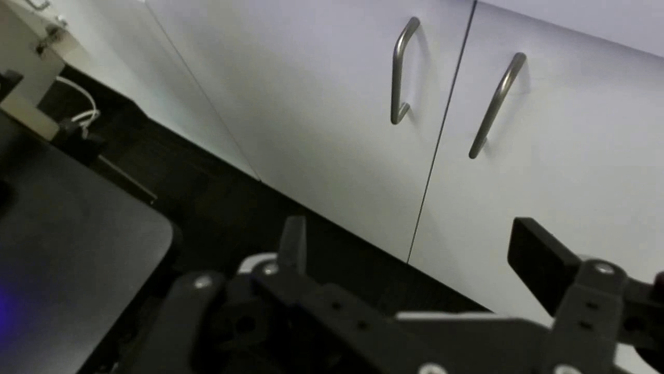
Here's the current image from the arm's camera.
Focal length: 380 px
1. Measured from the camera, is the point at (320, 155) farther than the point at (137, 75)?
no
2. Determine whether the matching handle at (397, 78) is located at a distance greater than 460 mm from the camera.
no
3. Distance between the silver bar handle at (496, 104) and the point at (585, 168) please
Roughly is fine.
115 mm
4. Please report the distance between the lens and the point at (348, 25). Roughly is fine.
340 mm
